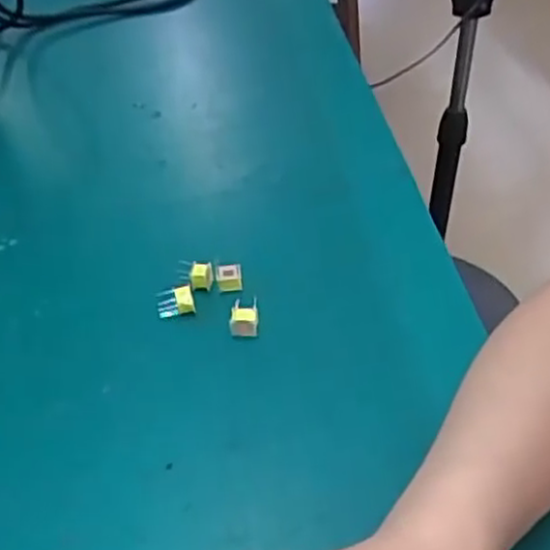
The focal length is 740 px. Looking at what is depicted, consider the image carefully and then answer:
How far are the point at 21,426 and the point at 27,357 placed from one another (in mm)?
47

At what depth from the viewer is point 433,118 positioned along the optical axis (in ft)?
3.895

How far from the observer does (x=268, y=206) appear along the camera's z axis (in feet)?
1.915

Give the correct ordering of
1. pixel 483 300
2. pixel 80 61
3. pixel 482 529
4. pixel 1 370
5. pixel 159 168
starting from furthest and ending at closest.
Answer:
pixel 483 300, pixel 80 61, pixel 159 168, pixel 1 370, pixel 482 529

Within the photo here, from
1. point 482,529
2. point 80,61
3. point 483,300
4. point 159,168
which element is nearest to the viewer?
point 482,529

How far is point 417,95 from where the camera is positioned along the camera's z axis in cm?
112.5

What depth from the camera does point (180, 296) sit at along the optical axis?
0.468m

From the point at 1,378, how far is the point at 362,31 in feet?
4.373

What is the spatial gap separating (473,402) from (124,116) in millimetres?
445

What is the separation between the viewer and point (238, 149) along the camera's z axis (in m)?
0.613

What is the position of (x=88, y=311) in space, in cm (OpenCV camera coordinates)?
(-12.2, 2.4, 47.8)

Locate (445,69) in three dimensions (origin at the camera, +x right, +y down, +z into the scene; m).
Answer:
(0.247, -0.299, 1.106)

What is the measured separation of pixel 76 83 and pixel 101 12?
0.100 meters

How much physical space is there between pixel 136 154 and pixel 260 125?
0.108m

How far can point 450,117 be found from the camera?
45.01 inches

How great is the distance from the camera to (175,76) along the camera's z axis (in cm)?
71.7

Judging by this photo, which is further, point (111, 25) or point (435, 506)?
point (111, 25)

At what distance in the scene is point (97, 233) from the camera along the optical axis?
0.532 m

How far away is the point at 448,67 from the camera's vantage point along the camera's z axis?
1.109 m

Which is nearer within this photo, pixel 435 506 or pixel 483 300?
pixel 435 506

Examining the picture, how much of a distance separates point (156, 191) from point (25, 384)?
197 millimetres

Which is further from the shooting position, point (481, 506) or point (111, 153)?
point (111, 153)

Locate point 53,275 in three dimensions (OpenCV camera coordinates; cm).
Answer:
(-15.1, 0.0, 49.9)
